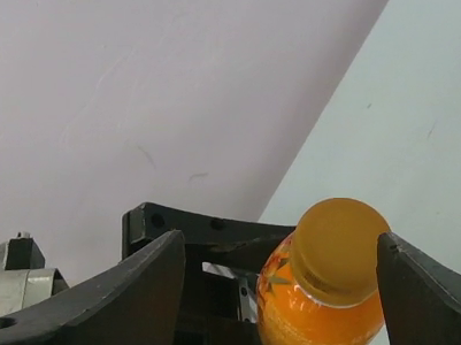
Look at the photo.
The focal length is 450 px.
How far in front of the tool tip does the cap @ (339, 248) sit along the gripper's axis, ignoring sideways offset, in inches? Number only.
0.5

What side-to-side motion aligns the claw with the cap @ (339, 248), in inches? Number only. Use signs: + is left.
-0.9

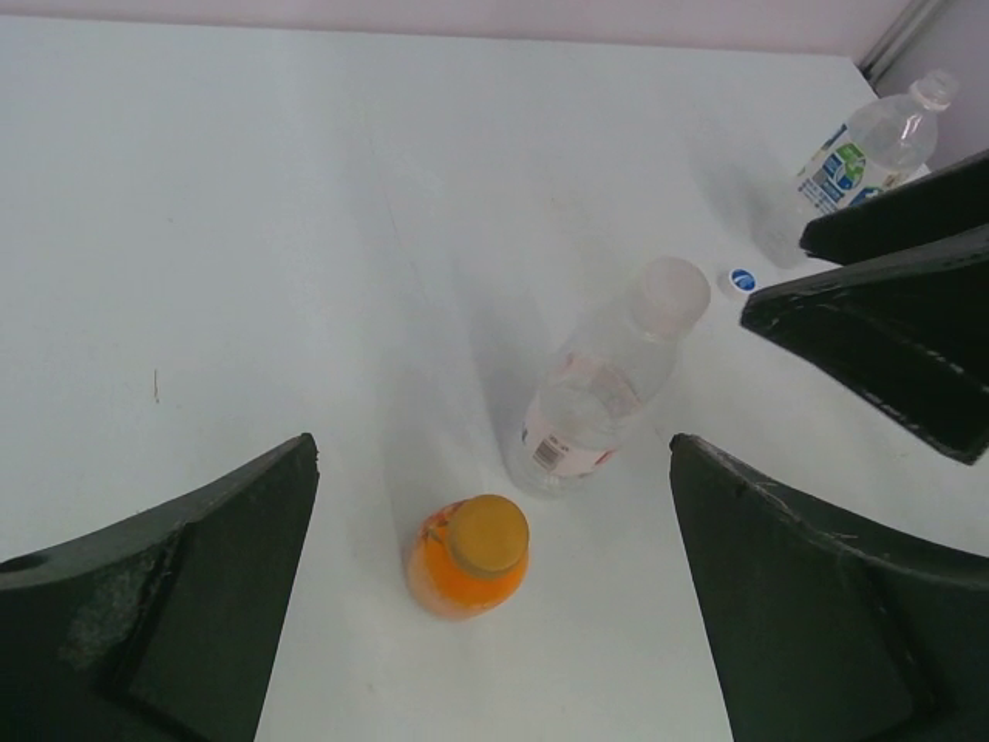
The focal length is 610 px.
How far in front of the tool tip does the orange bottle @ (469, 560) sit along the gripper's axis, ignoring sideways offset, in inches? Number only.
1.4

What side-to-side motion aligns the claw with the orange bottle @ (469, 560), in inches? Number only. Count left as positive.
+0.5

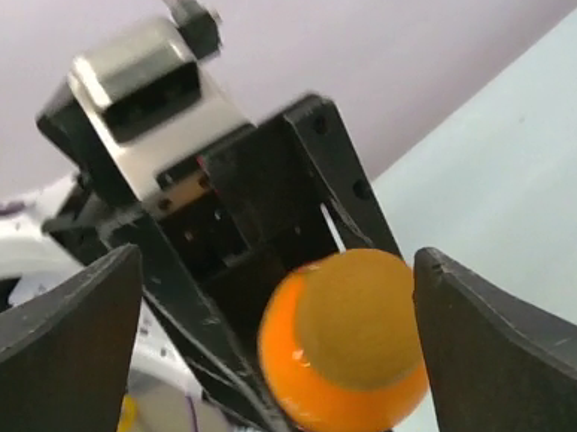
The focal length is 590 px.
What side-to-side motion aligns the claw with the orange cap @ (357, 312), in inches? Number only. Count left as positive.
-1.0

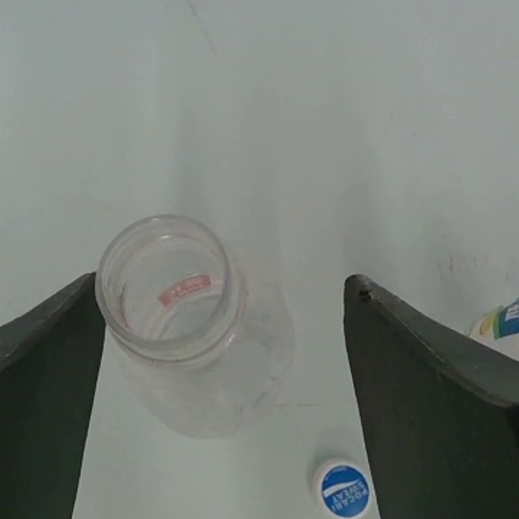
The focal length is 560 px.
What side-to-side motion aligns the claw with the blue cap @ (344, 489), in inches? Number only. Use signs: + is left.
-2.4

